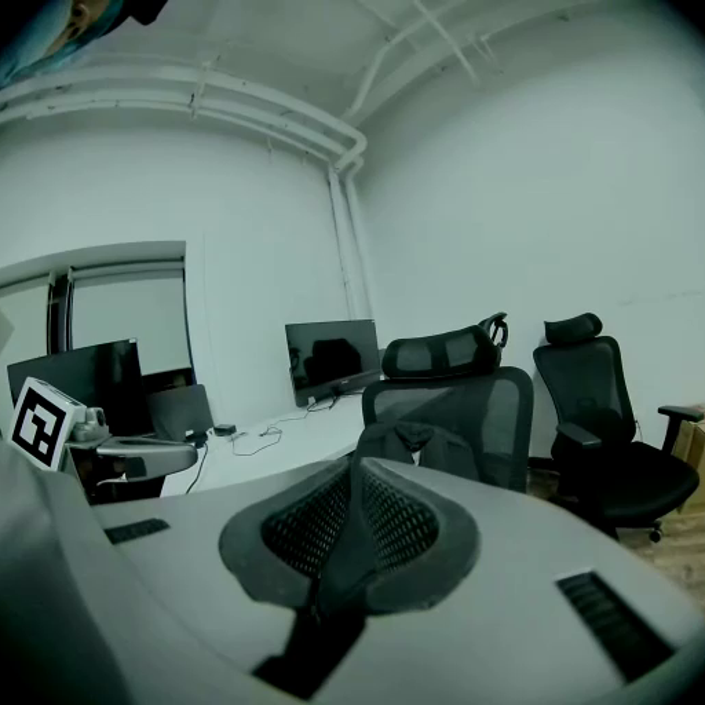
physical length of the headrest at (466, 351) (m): 0.389
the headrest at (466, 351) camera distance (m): 0.651
